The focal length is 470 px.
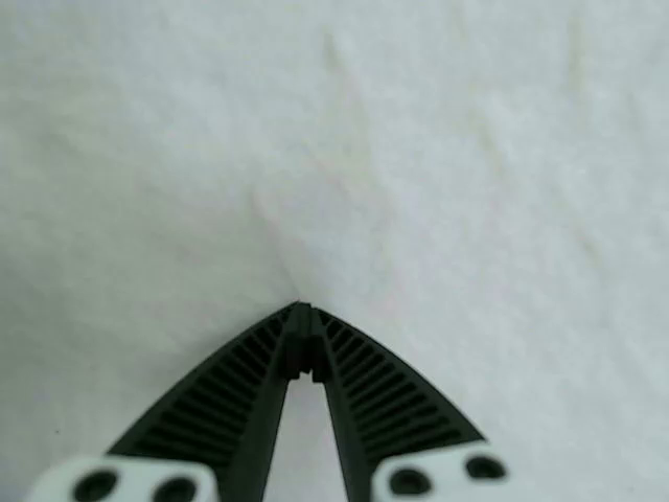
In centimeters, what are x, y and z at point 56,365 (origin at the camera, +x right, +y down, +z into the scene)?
(-7.5, 3.1, 12.7)

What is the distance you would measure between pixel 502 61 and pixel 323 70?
0.049 m

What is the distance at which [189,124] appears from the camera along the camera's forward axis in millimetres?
117

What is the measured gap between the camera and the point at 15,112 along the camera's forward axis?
0.115 m

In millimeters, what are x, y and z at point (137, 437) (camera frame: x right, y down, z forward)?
(-35, 34, 85)

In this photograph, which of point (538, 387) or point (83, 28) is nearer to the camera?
point (83, 28)

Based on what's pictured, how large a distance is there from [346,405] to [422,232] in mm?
57

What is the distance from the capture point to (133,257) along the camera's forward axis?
4.83 inches

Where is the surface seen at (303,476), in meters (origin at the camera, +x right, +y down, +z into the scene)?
(-0.009, 0.066, 0.139)

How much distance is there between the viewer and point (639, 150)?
132 mm

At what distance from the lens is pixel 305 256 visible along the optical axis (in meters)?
0.129

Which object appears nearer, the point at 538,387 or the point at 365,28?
the point at 365,28

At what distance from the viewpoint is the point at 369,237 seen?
0.131 meters

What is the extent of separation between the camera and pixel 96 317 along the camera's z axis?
125mm

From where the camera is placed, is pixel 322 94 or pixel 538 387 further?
pixel 538 387

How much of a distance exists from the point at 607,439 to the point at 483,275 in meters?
0.067

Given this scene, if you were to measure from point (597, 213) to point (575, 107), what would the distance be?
0.031 m

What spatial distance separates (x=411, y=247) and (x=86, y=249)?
8.7 cm

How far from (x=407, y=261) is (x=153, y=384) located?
78 millimetres

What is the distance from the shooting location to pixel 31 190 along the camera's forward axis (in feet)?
0.389

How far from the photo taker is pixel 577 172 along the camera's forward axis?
5.35 inches
